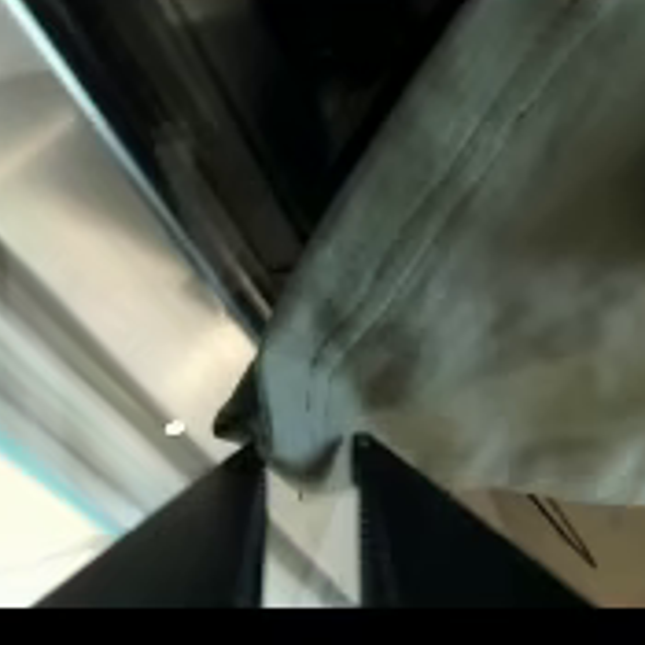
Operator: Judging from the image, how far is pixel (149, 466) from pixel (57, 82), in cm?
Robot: 9.3
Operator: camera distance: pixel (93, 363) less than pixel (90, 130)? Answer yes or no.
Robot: No
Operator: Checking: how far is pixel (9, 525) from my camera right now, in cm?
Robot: 18.9
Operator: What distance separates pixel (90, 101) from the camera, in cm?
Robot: 11.9
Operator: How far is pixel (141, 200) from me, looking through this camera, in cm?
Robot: 13.4
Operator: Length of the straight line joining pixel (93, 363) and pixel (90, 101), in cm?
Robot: 5.5
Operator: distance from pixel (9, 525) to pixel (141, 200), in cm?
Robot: 9.2
